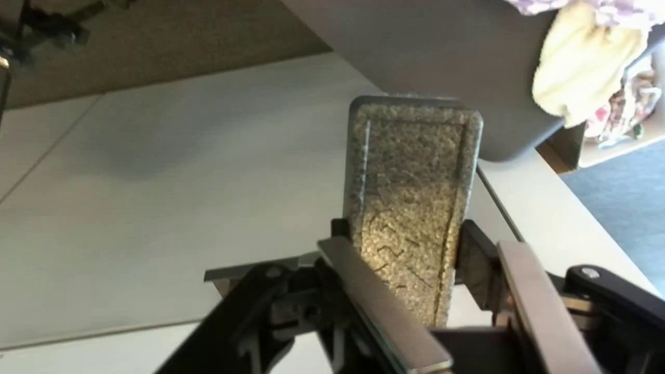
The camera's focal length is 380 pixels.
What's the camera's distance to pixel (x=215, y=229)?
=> About 0.633 metres
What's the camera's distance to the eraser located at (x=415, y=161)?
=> About 0.158 metres
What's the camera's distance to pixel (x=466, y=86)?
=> About 0.484 metres
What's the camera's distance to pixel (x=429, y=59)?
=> About 0.458 metres
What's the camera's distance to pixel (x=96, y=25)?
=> About 1.130 metres
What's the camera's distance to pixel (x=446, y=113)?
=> About 0.153 metres
